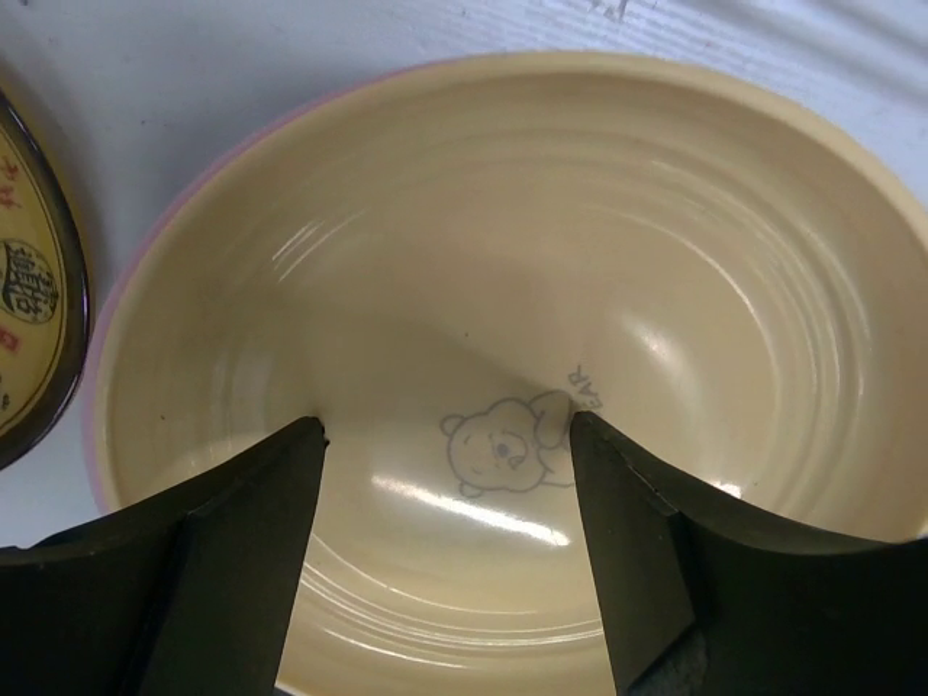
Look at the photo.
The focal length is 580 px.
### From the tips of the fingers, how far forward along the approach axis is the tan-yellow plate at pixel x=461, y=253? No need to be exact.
3 cm

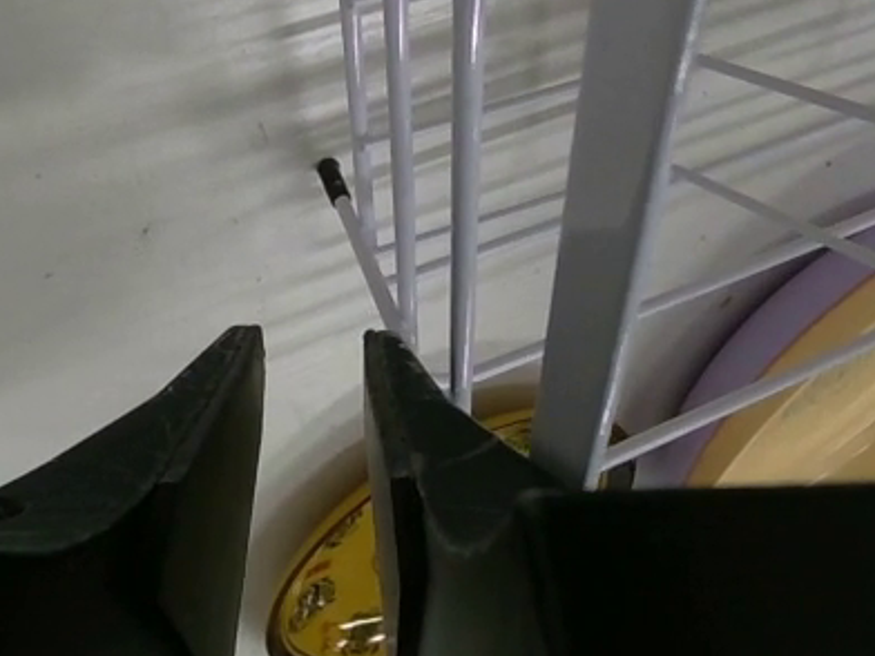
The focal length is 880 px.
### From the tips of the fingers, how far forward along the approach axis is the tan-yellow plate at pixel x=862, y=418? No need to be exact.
12 cm

